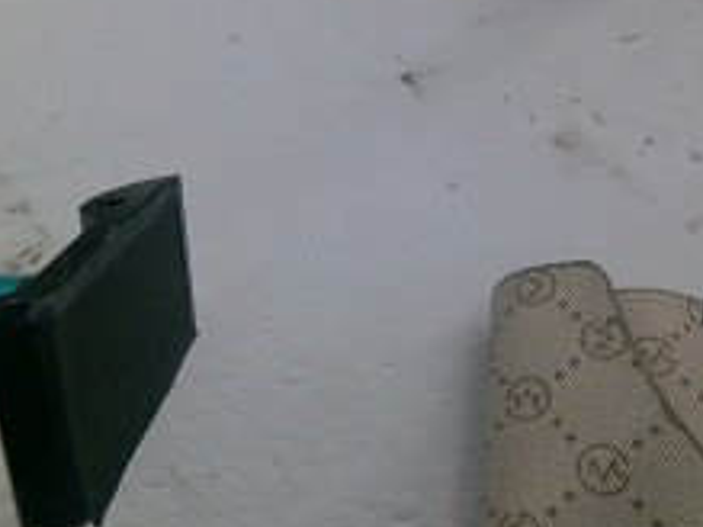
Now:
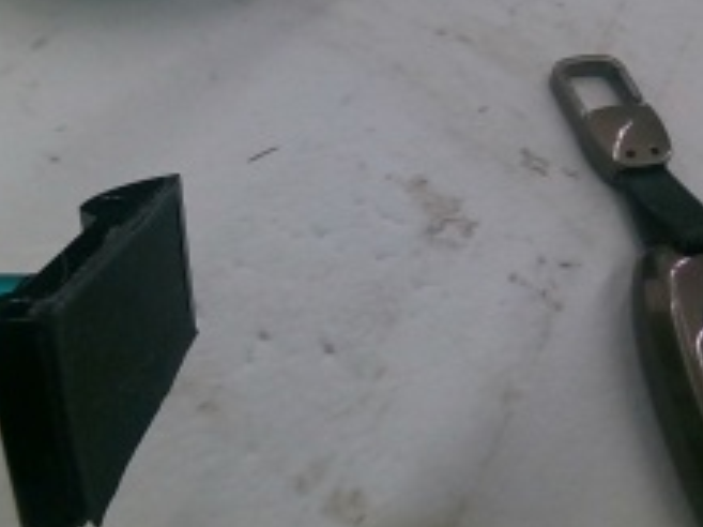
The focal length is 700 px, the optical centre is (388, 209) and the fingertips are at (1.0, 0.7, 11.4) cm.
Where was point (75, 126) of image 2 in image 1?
[493, 4]
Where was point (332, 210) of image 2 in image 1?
[686, 78]
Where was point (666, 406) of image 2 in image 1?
out of view
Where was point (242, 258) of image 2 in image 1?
[626, 95]
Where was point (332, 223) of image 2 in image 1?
[687, 85]
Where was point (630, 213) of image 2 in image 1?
out of view
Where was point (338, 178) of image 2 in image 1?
[688, 60]
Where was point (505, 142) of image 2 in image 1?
out of view
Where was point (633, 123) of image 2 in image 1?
out of view
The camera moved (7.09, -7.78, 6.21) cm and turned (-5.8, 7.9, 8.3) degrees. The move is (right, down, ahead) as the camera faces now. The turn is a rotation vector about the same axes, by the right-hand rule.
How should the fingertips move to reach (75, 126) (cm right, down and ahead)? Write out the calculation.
Same point in image 1: (493, 4)
Lens distortion: small
With the camera's turn undone = (493, 4) rotated by (5.8, -7.9, -8.3) degrees = (361, -80)
Parallax in x = 361 - 75 = 286 px
Pixels from centre = 361 - 388 = -27 px
Depth = (focal length * move right - pixels from centre * move ahead) / parallax = (700 * 7.09 - (-27) * 6.21) / 286 = (4963 - (-167.67)) / 286 = 5130.67 / 286 = 17.9 cm
Right of the camera = (x - centre x) * depth / focal length = (75 - 388) * 17.9 / 700 = -8.0 cm
Down from the camera = (y - centre y) * depth / focal length = (126 - 209) * 17.9 / 700 = -2.1 cm
Offset = (right, down, depth) - fingertips = (-8.0, -2.1, 17.9) - (1.0, 0.7, 11.4) = (-9.0, -2.8, 6.5) cm
If I closed now, would that point be between the fingertips? no
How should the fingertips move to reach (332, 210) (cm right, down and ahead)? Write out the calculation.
Same point in image 1: (686, 78)
Lens distortion: small
With the camera's turn undone = (686, 78) rotated by (5.8, -7.9, -8.3) degrees = (558, -24)
Parallax in y = -24 - 210 = -234 px
Pixels from centre = -24 - 209 = -233 px
Depth = (focal length * move down - pixels from centre * move ahead) / parallax = (700 * (-7.78) - (-233) * 6.21) / (-234) = (-5446 - (-1446.93)) / (-234) = -3999.07 / (-234) = 17.1 cm
Right of the camera = (x - centre x) * depth / focal length = (332 - 388) * 17.1 / 700 = -1.4 cm
Down from the camera = (y - centre y) * depth / focal length = (210 - 209) * 17.1 / 700 = 0.0 cm
Offset = (right, down, depth) - fingertips = (-1.4, 0.0, 17.1) - (1.0, 0.7, 11.4) = (-2.4, -0.7, 5.7) cm
If I closed now, would that point be between the fingertips? no
